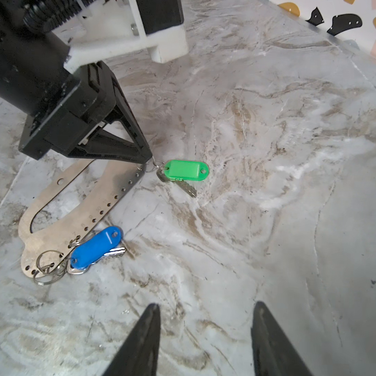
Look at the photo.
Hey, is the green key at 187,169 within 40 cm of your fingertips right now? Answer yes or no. yes
